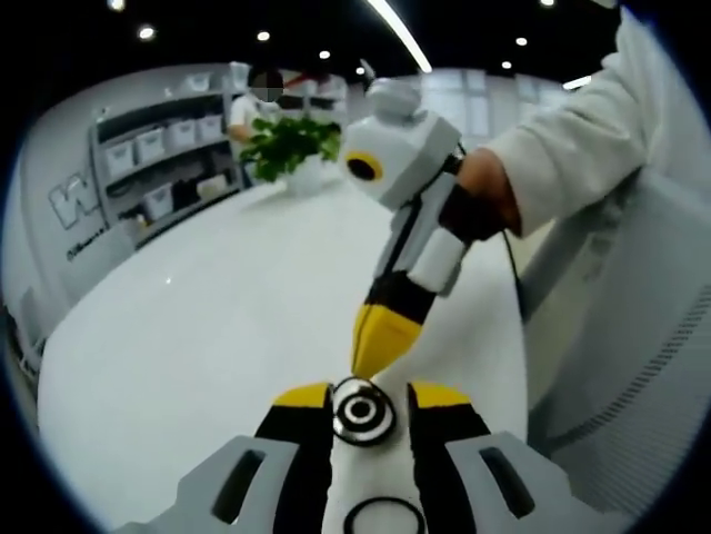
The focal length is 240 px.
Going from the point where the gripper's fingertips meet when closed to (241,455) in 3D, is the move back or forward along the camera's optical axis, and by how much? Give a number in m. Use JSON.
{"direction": "back", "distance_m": 0.068}

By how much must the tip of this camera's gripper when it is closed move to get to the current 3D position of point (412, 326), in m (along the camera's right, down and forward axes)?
(0.022, -0.030, 0.009)

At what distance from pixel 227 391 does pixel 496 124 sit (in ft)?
17.34

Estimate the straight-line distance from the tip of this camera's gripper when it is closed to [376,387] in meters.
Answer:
0.04

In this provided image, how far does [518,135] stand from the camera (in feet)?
0.45

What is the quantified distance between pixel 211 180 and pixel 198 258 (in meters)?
2.11

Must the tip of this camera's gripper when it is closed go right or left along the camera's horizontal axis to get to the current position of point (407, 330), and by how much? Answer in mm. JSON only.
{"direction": "right", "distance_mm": 19}

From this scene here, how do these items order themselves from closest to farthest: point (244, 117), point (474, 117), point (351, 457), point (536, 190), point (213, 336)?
point (351, 457) → point (536, 190) → point (213, 336) → point (244, 117) → point (474, 117)

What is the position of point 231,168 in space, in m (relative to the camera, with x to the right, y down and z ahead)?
(-1.665, -1.308, 2.397)

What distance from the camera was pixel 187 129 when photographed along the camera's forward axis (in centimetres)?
131.3

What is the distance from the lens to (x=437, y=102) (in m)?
3.72

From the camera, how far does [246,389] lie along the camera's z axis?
167 mm

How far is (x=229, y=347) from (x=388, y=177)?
22.0cm

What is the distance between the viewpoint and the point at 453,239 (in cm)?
11.9

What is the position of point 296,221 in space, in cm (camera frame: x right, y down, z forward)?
(-15.7, -11.7, 51.4)

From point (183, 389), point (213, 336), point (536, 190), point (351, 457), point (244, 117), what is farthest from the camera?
point (244, 117)

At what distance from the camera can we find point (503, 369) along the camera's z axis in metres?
0.16

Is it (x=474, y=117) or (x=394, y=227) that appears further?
(x=474, y=117)

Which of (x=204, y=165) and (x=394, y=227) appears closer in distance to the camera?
(x=394, y=227)

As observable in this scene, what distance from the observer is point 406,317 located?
12.4 cm

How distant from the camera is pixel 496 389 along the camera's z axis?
14.4 cm

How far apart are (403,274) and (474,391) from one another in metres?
0.11

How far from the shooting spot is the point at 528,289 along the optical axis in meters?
0.22

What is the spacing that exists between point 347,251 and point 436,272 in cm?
24.6

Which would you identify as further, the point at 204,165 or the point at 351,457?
the point at 204,165

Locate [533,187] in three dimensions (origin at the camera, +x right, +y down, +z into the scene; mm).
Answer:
(129, -66, 138)

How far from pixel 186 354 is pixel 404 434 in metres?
0.24
